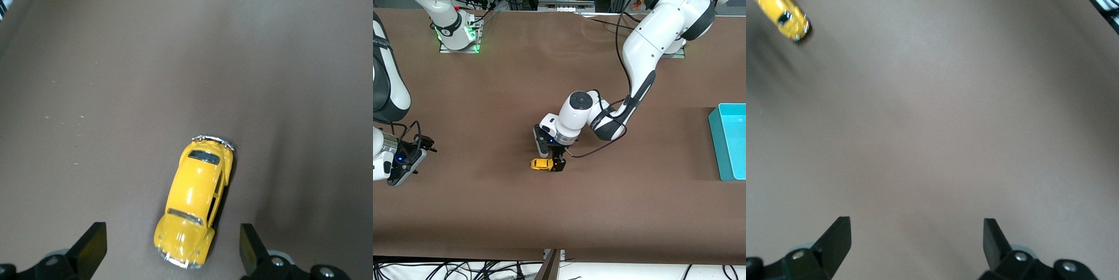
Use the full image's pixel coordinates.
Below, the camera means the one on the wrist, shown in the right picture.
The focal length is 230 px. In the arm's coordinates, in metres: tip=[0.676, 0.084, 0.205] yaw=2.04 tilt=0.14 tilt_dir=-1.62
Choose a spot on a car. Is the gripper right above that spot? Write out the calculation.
Car: pixel (784, 18)
Where the gripper would land: (941, 172)
Offset right in the image ≈ -0.244 m
Offset up in the image ≈ 0.247 m
Image right, in the arm's axes = (cos(yaw), sin(yaw)) = (cos(2.04), sin(2.04)) = (-0.452, 0.892)
Image up, in the arm's axes = (-sin(yaw), cos(yaw)) = (-0.892, -0.452)
Move = offset right * image right + offset up * image up = -0.244 * (-0.452, 0.892) + 0.247 * (-0.892, -0.452) = (-0.110, -0.329) m
New position = tip + move = (0.676, 0.084) + (-0.110, -0.329) = (0.566, -0.245) m
Distance to move = sqrt((-0.110)^2 + (-0.329)^2) = 0.347 m
Lined up (within 0.02 m)? 0.347 >= 0.02, so no
